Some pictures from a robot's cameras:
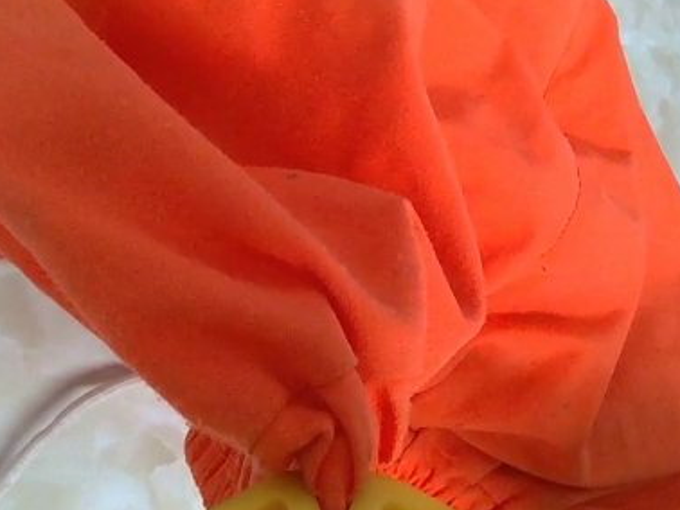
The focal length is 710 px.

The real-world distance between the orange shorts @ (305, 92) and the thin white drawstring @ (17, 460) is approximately 5.2 inches.
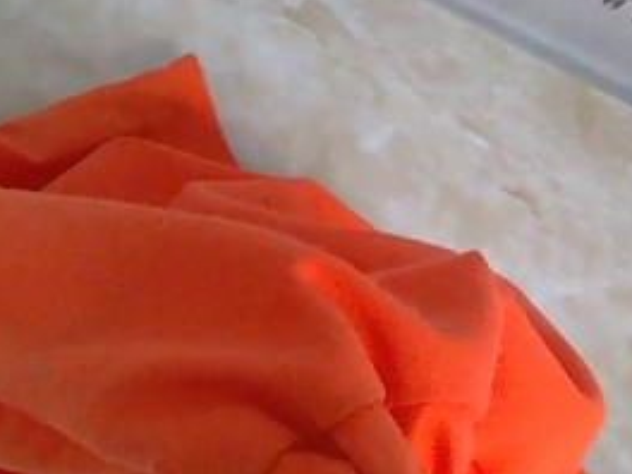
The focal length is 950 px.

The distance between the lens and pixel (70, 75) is 17.6 inches.
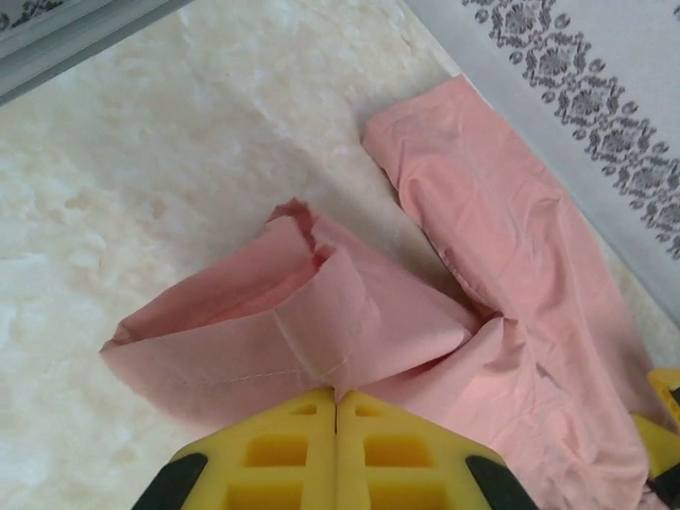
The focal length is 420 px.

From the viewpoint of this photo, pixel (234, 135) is 13.0 inches away.
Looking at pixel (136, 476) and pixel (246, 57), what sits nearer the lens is pixel (136, 476).
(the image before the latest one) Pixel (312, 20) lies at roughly 20.9 inches from the camera.
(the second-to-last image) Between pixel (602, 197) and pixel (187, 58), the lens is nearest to pixel (187, 58).
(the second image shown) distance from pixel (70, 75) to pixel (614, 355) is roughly 12.7 inches
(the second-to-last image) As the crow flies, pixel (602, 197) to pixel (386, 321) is 19.8 inches.
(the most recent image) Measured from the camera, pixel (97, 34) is 12.0 inches away.
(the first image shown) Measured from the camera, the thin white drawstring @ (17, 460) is 7.8 inches away.
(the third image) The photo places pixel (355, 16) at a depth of 16.7 inches.
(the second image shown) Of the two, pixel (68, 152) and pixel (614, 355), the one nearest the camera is pixel (68, 152).
